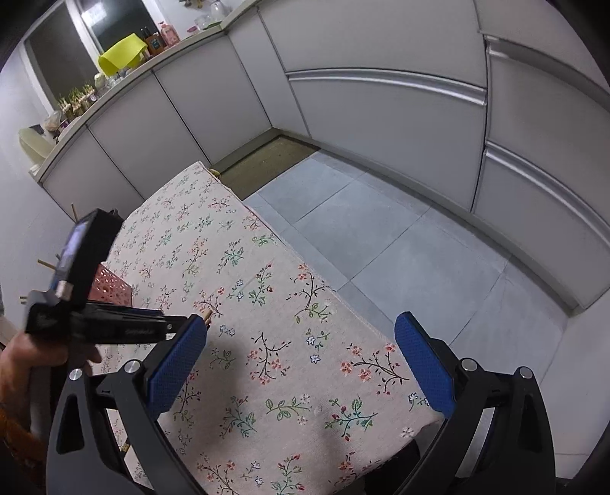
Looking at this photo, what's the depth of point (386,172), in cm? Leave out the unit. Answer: 70.4
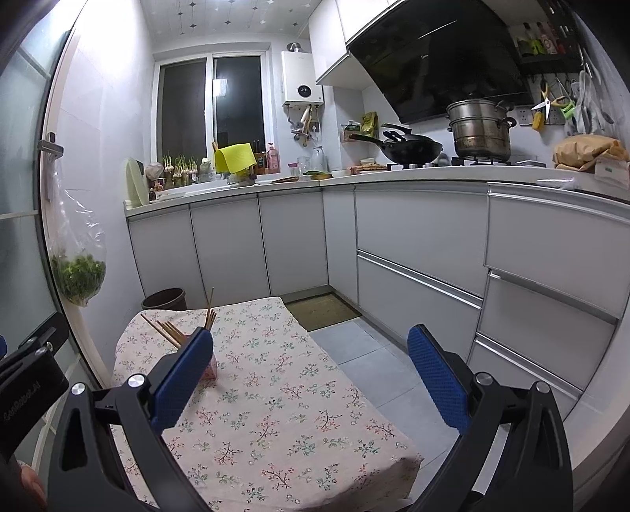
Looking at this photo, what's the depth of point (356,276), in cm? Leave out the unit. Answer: 127.1
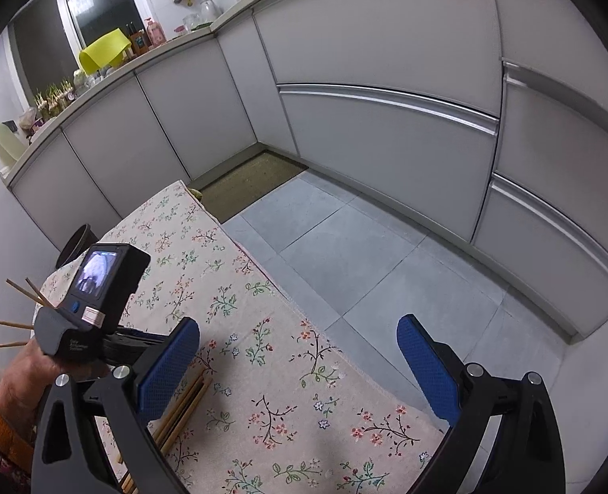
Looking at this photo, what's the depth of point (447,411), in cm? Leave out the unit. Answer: 5.7
